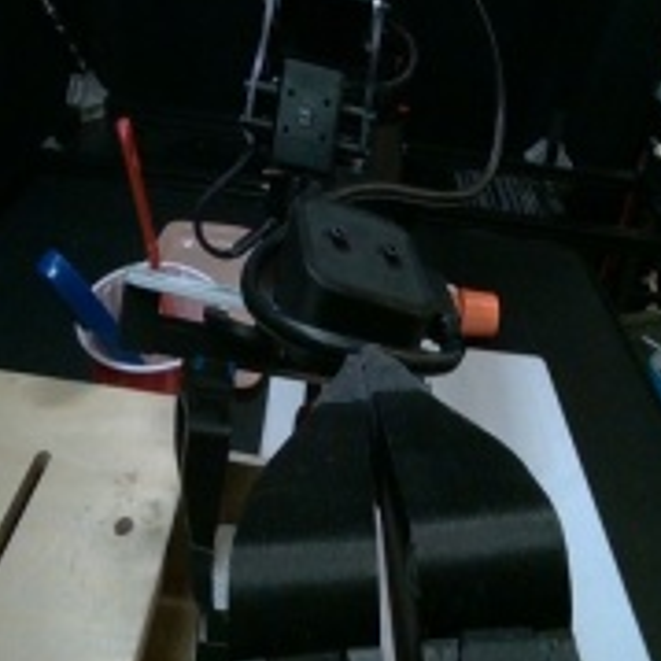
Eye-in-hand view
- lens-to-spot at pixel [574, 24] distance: 30.6 inches
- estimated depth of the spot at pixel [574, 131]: 33.0 inches
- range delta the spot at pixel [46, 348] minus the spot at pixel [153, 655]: 7.7 inches
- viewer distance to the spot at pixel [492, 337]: 22.6 inches
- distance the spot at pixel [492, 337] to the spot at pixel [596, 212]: 14.6 inches
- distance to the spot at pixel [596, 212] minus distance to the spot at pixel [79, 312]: 19.5 inches
